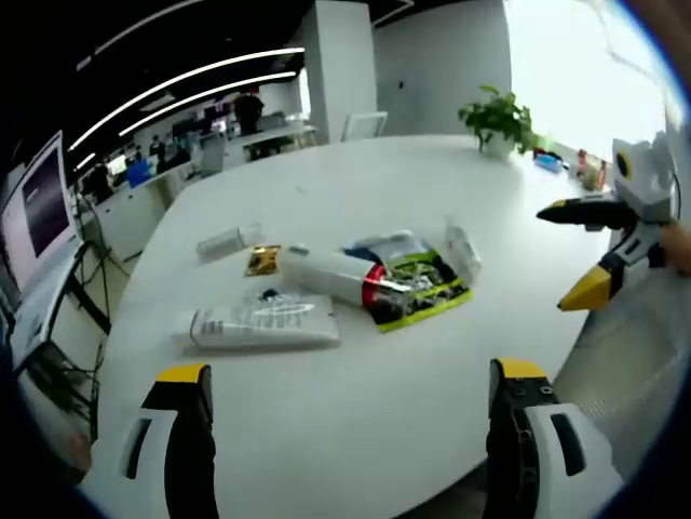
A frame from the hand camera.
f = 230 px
camera proximity point (441, 380) vs point (530, 183):
point (441, 380)
sensor-to-point (471, 228) distance:
35 centimeters
larger camera distance point (294, 144) or point (333, 225):
point (294, 144)
point (267, 204) depth from viewpoint:
49 centimeters
point (216, 215) camera distance:
48 centimeters
Euclidean distance point (471, 228) to point (333, 225):
24 centimeters
